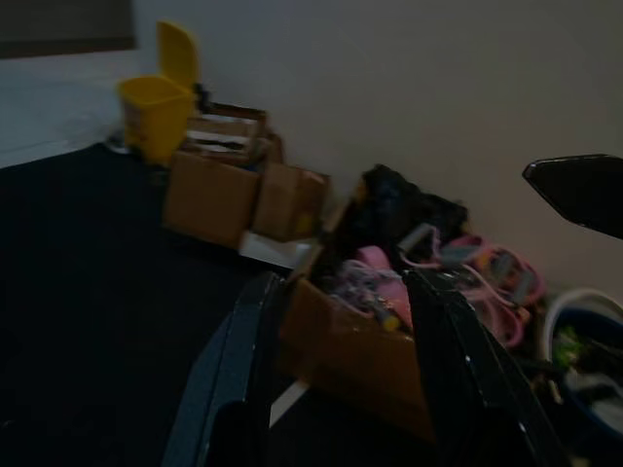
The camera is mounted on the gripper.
- Find the distance between the surface at x=273, y=233 and the surface at x=369, y=323. Answer in centimetres. No need to be exact.
- 44 cm
- How much further from the lens than the surface at x=221, y=392 is the surface at x=363, y=204? Answer in centimetres. No need to be exact.
- 86 cm
- the camera and the surface at x=369, y=323 more than 150 cm apart? Yes or no?
- no
- How far does the surface at x=299, y=388 lie from the point of view of this shot? Answer in centimetres. No need to be exact.
- 87 cm
- What's the depth to the surface at x=568, y=335? Answer in centimetres. No need to be exact.
- 83 cm
- Checking: how far is the surface at x=235, y=213 from my camera right now? Answer in centimetres. No need to be exact.
- 105 cm
- How far does the camera sit from the surface at x=273, y=233? Answer in centimetres. No need to be exact.
- 104 cm
- Can you measure the surface at x=363, y=204 to the surface at x=235, y=213? Answer in centimetres. No need to be exact.
- 34 cm
